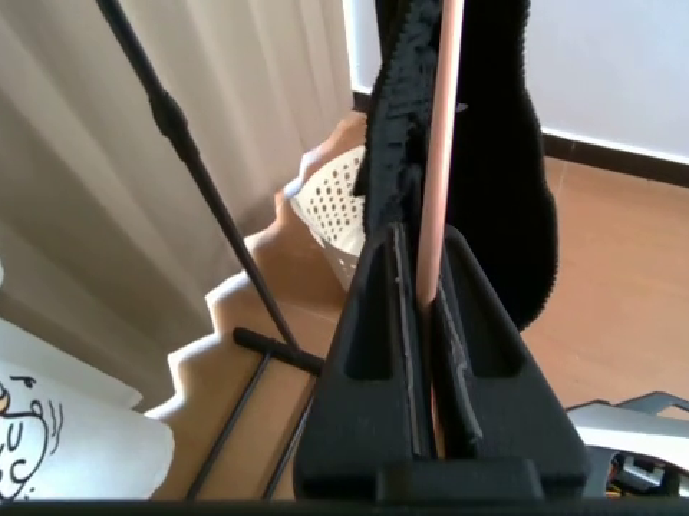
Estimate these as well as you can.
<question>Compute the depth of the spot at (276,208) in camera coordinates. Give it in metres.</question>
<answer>1.473 m</answer>
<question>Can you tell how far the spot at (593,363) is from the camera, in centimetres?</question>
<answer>113.5 cm</answer>
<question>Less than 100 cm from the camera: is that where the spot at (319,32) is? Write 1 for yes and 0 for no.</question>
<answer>0</answer>
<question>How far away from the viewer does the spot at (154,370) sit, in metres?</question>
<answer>1.131 m</answer>
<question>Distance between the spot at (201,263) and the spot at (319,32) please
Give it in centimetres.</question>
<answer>74.4 cm</answer>
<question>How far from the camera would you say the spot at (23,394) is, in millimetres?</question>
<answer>533 mm</answer>
